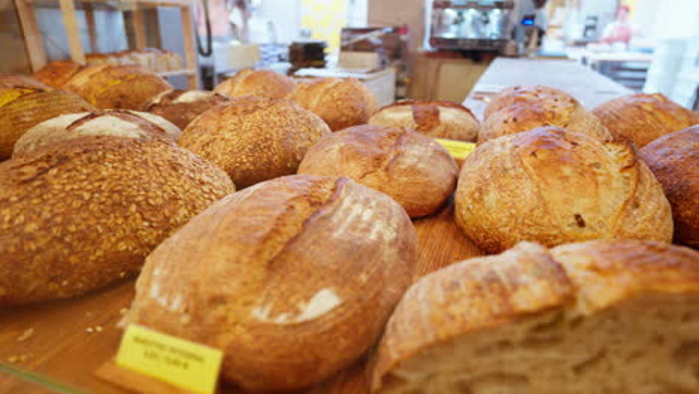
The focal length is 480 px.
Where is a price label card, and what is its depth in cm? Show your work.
Pixel: (457, 148)
Edges: (436, 141), (472, 151)
Size in pixels = √((472 − 436)² + (151 − 141)²) = 37 px
Physical size ≈ 6.0 cm
Depth = focal length × physical size / size in pixels = 480 × 6.0 / 37 = 77.8 cm
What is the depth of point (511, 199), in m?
0.54
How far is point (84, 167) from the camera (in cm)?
51.2
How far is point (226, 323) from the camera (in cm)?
36.9
